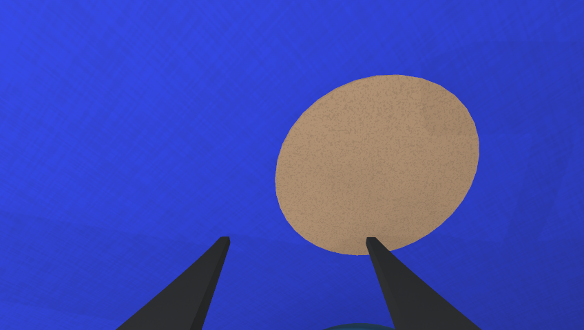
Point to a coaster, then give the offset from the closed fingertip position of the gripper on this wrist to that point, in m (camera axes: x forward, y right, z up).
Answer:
(377,163), offset (-0.020, 0.039, 0.045)

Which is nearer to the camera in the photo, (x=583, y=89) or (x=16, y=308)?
(x=583, y=89)

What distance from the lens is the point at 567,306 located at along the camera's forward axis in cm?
16.5

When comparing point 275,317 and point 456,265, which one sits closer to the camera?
point 456,265

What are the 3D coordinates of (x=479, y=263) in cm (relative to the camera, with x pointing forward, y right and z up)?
(14.3, 12.6, -6.6)

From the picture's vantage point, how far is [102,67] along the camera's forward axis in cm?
8.9

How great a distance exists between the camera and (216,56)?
0.289ft

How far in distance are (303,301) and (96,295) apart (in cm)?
14.6

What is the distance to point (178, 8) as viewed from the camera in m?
0.081

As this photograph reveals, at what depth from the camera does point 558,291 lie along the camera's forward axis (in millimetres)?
157

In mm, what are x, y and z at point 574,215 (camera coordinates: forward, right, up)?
(127, 169, -30)

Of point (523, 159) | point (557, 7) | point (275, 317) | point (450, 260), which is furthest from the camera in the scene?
point (275, 317)

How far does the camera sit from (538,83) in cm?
9.5

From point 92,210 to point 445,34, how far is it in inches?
7.63

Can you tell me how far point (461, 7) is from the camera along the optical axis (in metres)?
0.083

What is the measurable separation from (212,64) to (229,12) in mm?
21

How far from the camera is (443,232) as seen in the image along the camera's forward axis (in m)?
0.131

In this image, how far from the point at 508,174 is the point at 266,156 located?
0.130 metres
